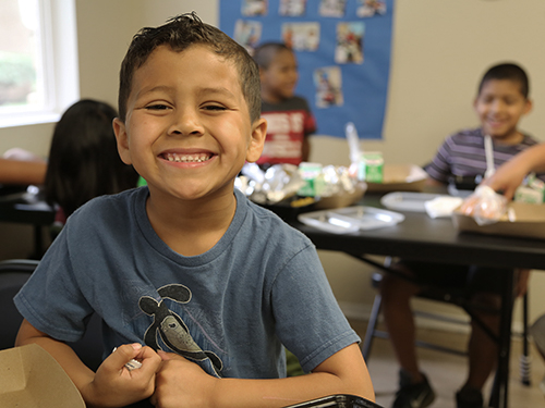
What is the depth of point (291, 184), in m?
1.59
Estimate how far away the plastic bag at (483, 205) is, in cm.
139.1
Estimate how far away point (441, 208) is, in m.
1.59
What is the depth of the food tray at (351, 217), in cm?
154.0
